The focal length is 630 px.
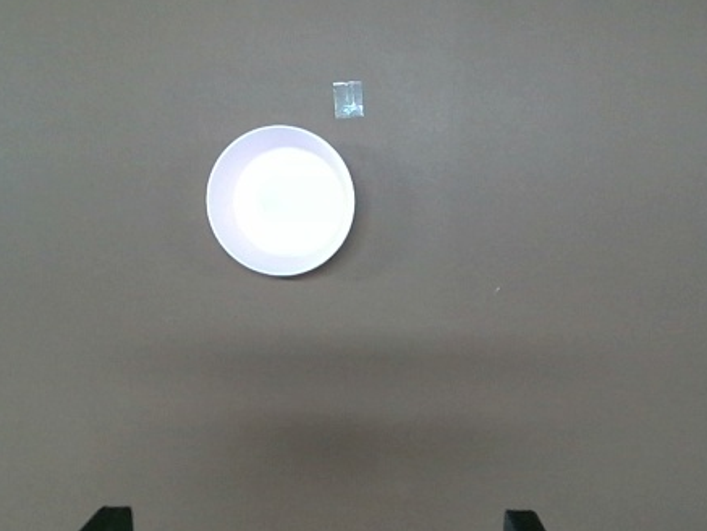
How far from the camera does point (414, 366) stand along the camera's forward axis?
1.823 feet

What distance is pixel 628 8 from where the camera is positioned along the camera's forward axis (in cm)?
51.9

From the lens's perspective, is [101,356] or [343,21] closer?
[343,21]

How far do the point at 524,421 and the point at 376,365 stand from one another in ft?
0.47

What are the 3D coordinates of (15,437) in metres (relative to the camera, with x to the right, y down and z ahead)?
(-0.315, 0.161, 0.580)

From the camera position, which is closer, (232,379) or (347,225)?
(347,225)

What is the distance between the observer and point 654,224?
53.5 centimetres

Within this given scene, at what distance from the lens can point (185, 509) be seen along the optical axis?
57.9 cm

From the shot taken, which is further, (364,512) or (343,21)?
(364,512)

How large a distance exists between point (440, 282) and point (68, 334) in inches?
13.32

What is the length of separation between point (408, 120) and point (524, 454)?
0.31 m

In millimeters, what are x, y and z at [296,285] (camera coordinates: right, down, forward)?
(-50, 18, 554)

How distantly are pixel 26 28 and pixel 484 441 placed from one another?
538mm

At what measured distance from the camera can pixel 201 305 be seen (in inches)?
22.04

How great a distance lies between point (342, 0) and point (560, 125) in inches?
8.32

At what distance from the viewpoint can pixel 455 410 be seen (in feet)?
1.83

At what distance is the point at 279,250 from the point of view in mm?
551

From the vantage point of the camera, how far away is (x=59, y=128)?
1.807 ft

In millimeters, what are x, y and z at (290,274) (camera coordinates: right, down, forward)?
(-54, 8, 536)

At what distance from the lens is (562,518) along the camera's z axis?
56.2cm

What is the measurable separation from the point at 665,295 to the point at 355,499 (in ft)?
1.09
